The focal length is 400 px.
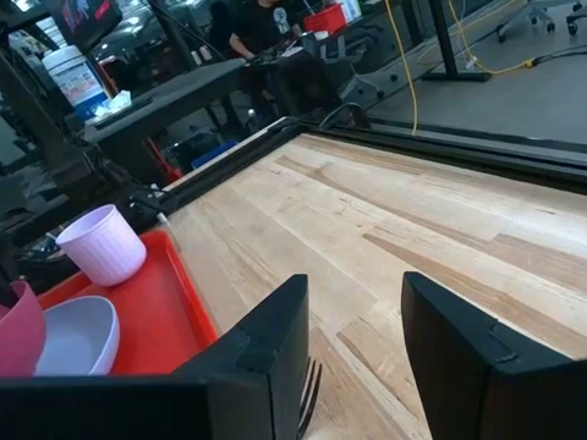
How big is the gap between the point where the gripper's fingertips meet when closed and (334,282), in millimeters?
263

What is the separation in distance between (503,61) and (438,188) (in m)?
3.683

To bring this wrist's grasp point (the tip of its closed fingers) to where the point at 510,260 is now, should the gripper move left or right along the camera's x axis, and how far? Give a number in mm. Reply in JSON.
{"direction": "right", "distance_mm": 151}

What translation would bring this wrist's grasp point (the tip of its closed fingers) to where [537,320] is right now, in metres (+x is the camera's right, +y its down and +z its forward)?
(0.141, 0.046, 0.138)

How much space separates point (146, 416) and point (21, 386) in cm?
1.1

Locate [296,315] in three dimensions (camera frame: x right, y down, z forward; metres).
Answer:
(0.001, 0.019, 0.079)

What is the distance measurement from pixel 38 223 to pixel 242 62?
670 mm

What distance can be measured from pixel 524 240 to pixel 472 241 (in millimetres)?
40

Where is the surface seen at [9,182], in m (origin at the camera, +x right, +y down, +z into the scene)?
(-0.287, -0.038, 0.415)

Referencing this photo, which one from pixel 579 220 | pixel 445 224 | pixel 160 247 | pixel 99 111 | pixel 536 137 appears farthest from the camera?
pixel 536 137

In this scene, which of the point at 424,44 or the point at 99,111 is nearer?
the point at 99,111

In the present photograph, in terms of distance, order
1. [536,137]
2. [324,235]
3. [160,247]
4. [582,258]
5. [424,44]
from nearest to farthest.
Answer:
[582,258]
[324,235]
[160,247]
[536,137]
[424,44]

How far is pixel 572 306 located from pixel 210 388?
0.282 meters

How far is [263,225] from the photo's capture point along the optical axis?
530 millimetres

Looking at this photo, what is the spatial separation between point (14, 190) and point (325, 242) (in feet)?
1.075

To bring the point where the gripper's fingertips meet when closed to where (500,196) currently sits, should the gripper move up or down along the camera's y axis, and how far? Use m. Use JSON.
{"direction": "up", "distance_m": 0.041}

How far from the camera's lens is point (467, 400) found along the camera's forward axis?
6.5 centimetres

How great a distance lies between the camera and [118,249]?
55.4cm

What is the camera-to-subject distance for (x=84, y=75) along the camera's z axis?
3.962 feet

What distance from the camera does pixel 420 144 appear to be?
507mm

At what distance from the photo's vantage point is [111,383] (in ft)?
0.117

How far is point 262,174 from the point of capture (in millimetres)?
698

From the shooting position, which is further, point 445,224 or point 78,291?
point 78,291

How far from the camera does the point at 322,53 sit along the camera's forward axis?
273.6cm

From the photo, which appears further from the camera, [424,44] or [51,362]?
[424,44]

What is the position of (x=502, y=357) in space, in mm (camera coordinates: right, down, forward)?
(32, 21, 59)

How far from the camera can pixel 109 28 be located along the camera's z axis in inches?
40.79
